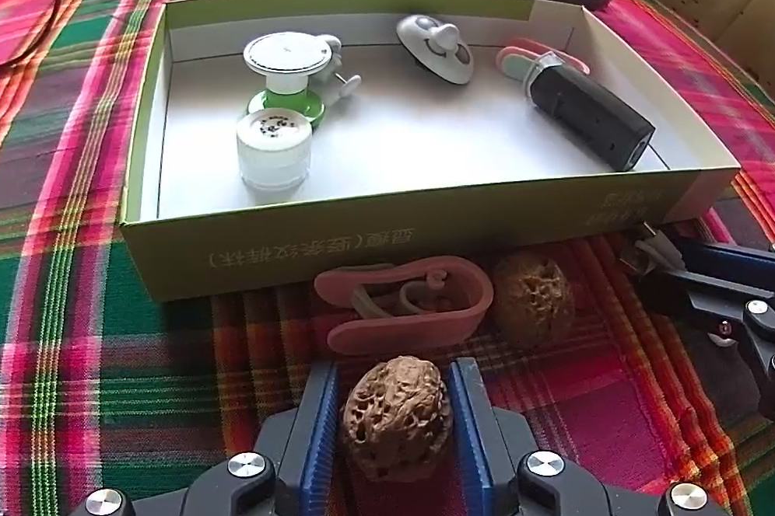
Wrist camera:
Input: Up or down in the image: which way must the walnut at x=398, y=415 move to reach the pink clip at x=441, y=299?
A) down
B) up
Output: B
Input: Getting the walnut to the white cap at x=273, y=137 means moving it which way on screen, right or left?
A) left
B) right
Output: A
Input: Is the white cap at x=273, y=137 narrow enough for fingers limited to a 5 centimeters opening?
A) Yes
B) No
Output: A
Input: Thinking about the white cap at x=273, y=137, would the walnut need to go farther away from the camera or closer to the camera to end up in the same spot?
A) closer
B) farther
Output: B
Input: left or right: which way does the pink clip go to reach the white cap at x=273, y=137?
A) right
B) left
Output: B
